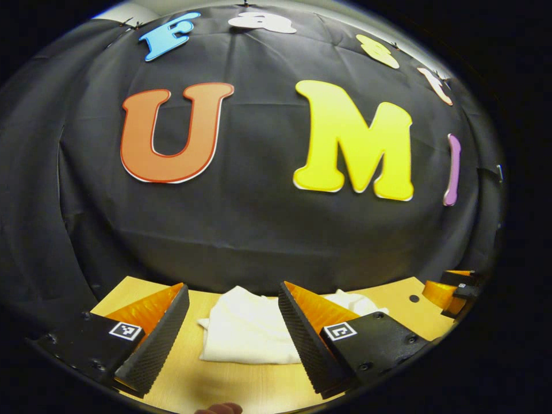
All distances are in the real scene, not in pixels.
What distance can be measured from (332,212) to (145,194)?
16.60 inches

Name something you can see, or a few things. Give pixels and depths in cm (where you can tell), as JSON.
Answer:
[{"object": "garment", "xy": [245, 336], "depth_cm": 26.9}, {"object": "table", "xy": [228, 385]}]

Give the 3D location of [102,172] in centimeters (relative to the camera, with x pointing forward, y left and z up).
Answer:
(30.2, 43.0, 10.6)

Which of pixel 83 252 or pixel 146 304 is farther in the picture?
pixel 83 252

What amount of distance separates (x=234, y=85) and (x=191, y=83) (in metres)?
0.10

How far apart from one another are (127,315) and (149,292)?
0.40 metres

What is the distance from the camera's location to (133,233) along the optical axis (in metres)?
0.35

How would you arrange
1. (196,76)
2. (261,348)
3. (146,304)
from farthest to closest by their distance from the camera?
(196,76)
(261,348)
(146,304)

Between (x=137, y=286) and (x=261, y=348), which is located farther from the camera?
(x=137, y=286)

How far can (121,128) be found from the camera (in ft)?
0.98

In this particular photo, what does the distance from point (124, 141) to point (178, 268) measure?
39.7cm

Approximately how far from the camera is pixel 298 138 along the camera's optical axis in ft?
1.15

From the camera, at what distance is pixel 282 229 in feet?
1.28

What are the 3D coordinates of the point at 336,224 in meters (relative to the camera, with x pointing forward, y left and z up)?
(0.398, -0.138, -0.043)

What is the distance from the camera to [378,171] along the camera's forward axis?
373 mm

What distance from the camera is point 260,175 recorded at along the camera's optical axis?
36.6cm

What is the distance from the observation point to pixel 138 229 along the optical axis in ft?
1.16

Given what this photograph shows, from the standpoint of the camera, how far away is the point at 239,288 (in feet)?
1.36
